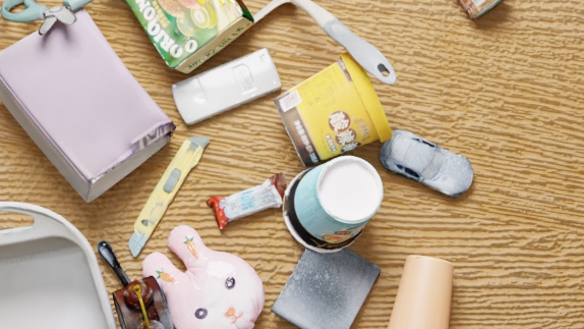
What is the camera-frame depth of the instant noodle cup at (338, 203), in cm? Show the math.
Edges: (282, 199), (383, 199)
True size across the view ≈ 11.9 cm
Size in the image = 383 − 282 = 101 px
Focal length ≈ 930 px
Distance = focal length × true size ÷ size in the image = 930 × 11.9 ÷ 101 = 109.6 cm
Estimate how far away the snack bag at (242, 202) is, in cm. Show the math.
Edges: (214, 214), (286, 185)
True size across the view ≈ 9.7 cm
Size in the image = √((286 − 214)² + (214 − 185)²) = 78 px
Distance = focal length × true size ÷ size in the image = 930 × 9.7 ÷ 78 = 115.7 cm
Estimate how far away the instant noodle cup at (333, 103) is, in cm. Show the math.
Edges: (286, 131), (376, 92)
True size across the view ≈ 12.0 cm
Size in the image = √((376 − 286)² + (131 − 92)²) = 98 px
Distance = focal length × true size ÷ size in the image = 930 × 12.0 ÷ 98 = 113.9 cm
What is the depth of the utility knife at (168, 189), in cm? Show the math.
Edges: (201, 136), (129, 249)
True size across the view ≈ 17.0 cm
Size in the image = √((201 − 129)² + (249 − 136)²) = 134 px
Distance = focal length × true size ÷ size in the image = 930 × 17.0 ÷ 134 = 118.0 cm
